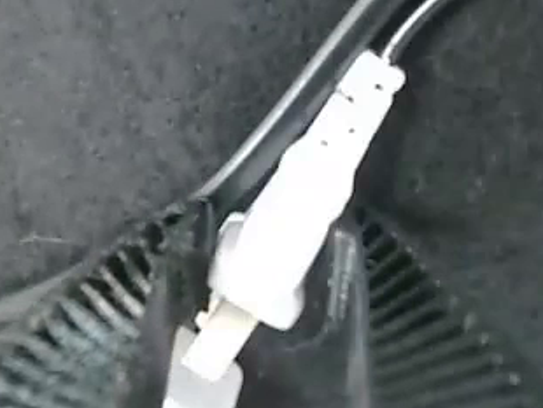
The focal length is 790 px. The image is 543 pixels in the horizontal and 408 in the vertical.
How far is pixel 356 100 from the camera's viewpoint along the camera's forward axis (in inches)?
4.26

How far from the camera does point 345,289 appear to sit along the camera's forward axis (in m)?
0.11

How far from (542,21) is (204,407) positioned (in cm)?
7.7

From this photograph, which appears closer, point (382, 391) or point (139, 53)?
point (382, 391)

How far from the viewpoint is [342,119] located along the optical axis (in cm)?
10.9

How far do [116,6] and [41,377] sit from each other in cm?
5.2

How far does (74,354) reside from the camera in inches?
3.78

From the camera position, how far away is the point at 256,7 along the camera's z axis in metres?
0.11

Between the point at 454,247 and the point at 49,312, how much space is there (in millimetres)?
58

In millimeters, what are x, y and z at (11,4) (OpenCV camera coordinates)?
(-39, -30, 116)

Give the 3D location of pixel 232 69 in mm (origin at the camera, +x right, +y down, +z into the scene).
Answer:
(-6, -19, 114)

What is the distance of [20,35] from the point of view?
0.12 metres

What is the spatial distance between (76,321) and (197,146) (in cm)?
3.3

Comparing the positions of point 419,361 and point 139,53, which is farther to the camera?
point 139,53

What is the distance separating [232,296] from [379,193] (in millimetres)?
27

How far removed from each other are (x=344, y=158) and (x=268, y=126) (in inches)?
0.51

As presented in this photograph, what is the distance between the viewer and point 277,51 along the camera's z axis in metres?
0.11

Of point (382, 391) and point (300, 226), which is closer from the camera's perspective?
point (382, 391)

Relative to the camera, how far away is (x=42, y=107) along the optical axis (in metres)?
0.12

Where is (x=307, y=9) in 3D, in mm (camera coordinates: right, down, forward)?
(5, -27, 107)

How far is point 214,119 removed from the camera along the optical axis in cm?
11.8
